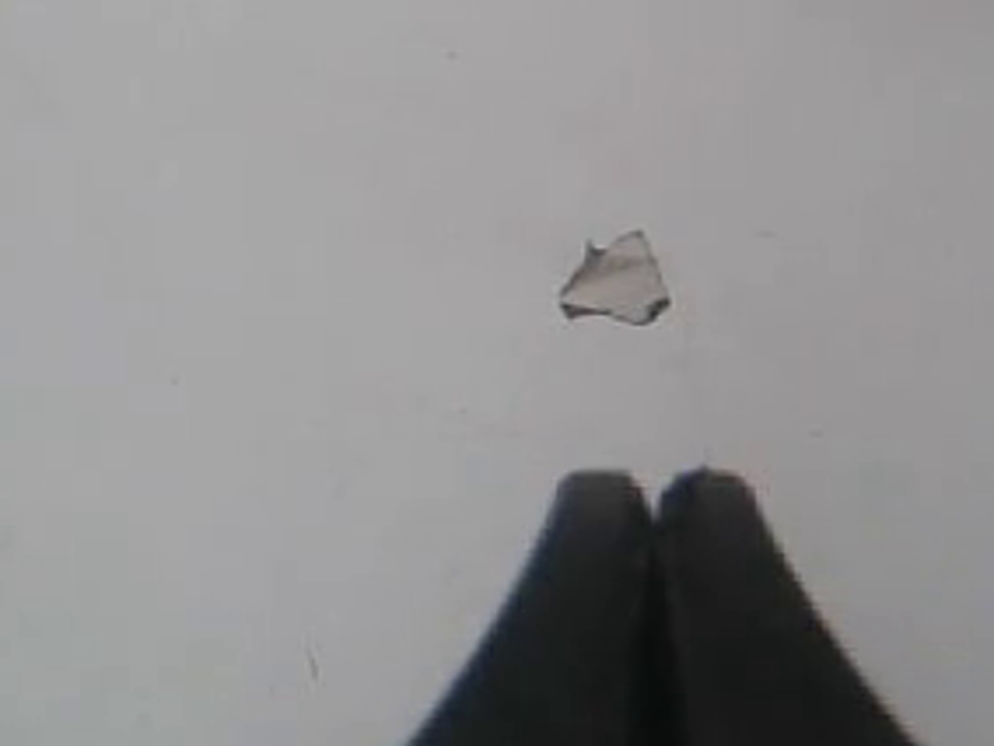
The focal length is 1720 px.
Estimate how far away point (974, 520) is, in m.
0.31
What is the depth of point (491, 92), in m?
0.36
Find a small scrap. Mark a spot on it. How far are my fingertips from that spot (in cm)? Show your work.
Where the fingertips would meet: at (652, 598), depth ~ 12.0 cm
Small scrap: at (617, 274), depth ~ 33.6 cm
Ahead = object depth - fingertip depth = 33.6 - 12.0 = 21.6 cm
Right of the fingertips ~ -0.4 cm
Down from the fingertips ~ -0.5 cm
Straight-line distance = sqrt(ahead**2 + right**2 + down**2) = sqrt(21.6**2 + (-0.4)**2 + (-0.5)**2) = 21.6 cm
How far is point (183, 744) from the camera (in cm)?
26.4
